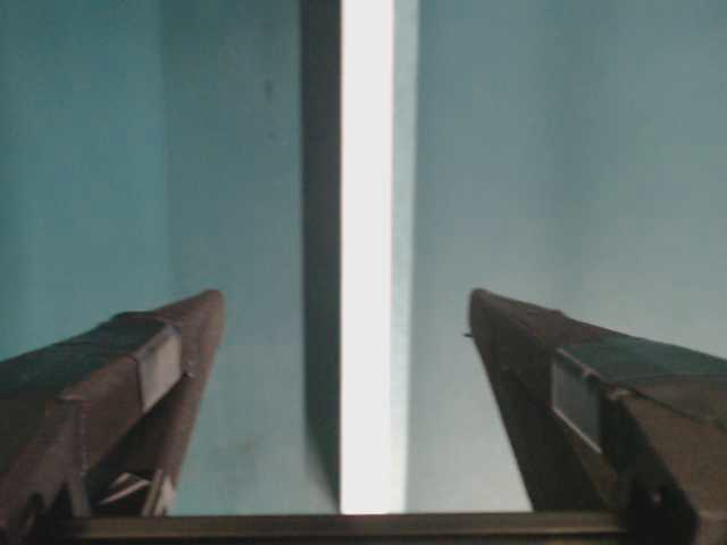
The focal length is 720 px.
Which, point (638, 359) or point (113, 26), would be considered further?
point (113, 26)

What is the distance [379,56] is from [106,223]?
0.124m

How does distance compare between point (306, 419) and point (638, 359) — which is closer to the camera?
point (638, 359)

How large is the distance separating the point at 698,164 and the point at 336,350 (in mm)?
159

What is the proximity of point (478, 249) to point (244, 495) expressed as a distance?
0.470 feet

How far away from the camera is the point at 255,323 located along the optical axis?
0.959ft

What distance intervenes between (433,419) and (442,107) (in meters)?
0.127

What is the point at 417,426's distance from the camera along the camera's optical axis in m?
0.303

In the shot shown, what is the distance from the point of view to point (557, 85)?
0.905ft

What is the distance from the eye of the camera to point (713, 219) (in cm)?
28.3

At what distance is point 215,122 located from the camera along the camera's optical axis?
27.7cm

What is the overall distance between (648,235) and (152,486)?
0.229 m

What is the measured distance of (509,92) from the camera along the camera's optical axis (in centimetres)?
27.7

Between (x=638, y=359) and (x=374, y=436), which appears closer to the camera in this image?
(x=638, y=359)

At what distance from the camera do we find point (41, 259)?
28.4 cm

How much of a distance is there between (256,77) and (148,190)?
61mm

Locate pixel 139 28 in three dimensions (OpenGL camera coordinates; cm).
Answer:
(-7.9, 8.9, -26.9)

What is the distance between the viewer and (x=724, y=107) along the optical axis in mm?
274

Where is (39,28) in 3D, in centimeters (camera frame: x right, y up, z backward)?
(-11.5, 8.9, -26.7)

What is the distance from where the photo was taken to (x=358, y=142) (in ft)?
0.908

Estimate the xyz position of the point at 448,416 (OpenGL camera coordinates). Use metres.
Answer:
(0.041, -0.062, -0.301)
